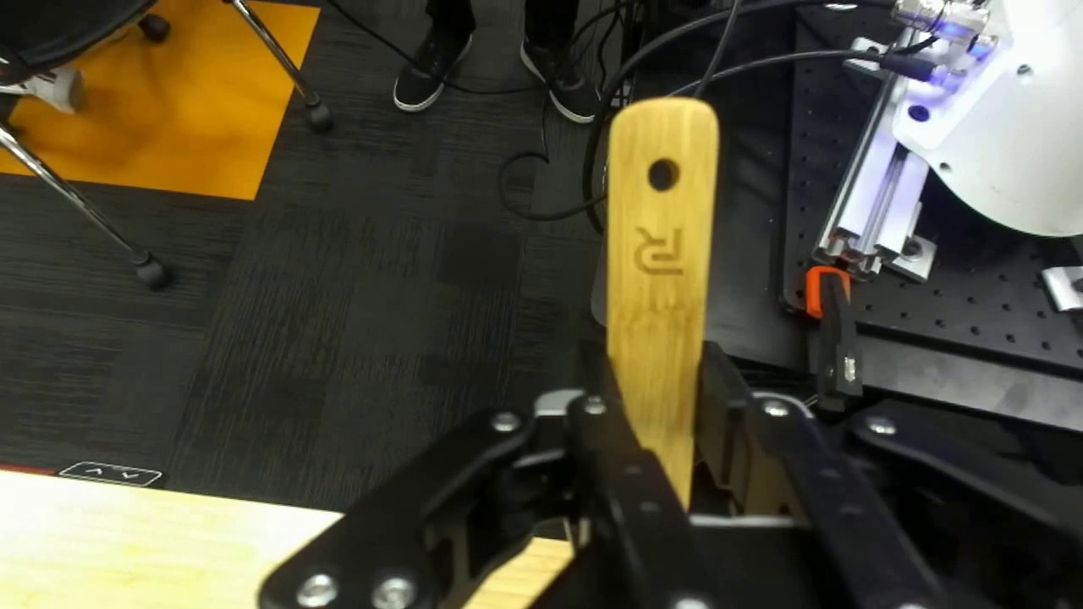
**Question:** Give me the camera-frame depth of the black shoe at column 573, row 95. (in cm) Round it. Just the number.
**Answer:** 146

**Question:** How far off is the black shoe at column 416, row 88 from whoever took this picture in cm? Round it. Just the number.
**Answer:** 147

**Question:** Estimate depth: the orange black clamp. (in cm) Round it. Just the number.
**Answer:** 41

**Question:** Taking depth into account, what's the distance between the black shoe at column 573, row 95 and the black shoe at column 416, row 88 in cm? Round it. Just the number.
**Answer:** 37

